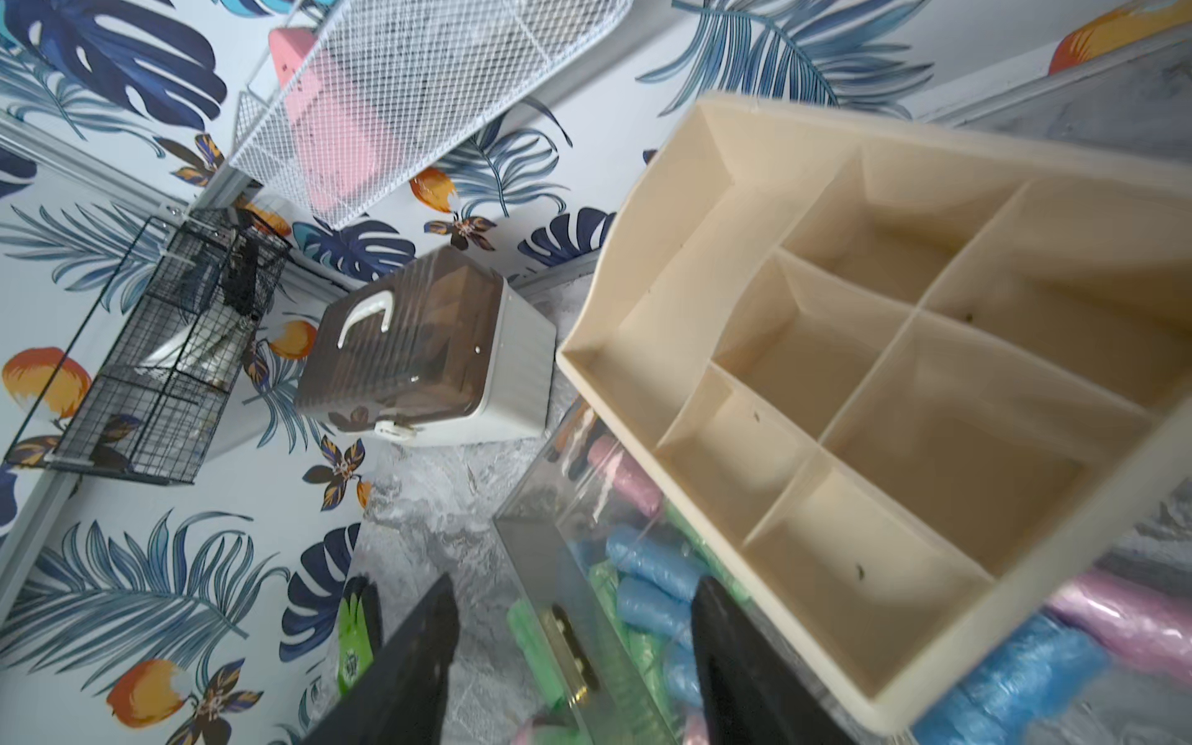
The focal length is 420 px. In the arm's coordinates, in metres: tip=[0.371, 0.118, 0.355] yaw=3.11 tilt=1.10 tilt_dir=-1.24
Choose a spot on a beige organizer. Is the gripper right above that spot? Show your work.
Beige organizer: pixel (896, 474)
Where the gripper would land: (731, 613)
Error right in the image ≈ 0.072 m
Error up in the image ≈ 0.042 m
Image right, in the arm's axes = (cos(yaw), sin(yaw)) = (cos(3.11), sin(3.11)) = (-1.000, 0.032)
Image up, in the arm's axes = (-sin(yaw), cos(yaw)) = (-0.032, -1.000)
Move = error right · image right + error up · image up = 0.072 · (-1.000, 0.032) + 0.042 · (-0.032, -1.000) = (-0.073, -0.040) m
New position = tip + move = (0.371, 0.118) + (-0.073, -0.040) = (0.298, 0.078) m
Distance to move = √((-0.073)² + (-0.040)²) = 0.083 m
Lined up (within 0.02 m)? 0.083 ≥ 0.02, so no
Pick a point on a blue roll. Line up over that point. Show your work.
Blue roll: pixel (647, 560)
Where the gripper would land: (731, 613)
Error right in the image ≈ -0.132 m
Error up in the image ≈ 0.046 m
Image right, in the arm's axes = (cos(yaw), sin(yaw)) = (cos(3.11), sin(3.11)) = (-1.000, 0.032)
Image up, in the arm's axes = (-sin(yaw), cos(yaw)) = (-0.032, -1.000)
Move = error right · image right + error up · image up = -0.132 · (-1.000, 0.032) + 0.046 · (-0.032, -1.000) = (0.131, -0.050) m
New position = tip + move = (0.371, 0.118) + (0.131, -0.050) = (0.502, 0.068) m
Distance to move = √(0.131² + (-0.050)²) = 0.140 m
Lined up before the move (within 0.02 m)? 0.140 ≥ 0.02, so no
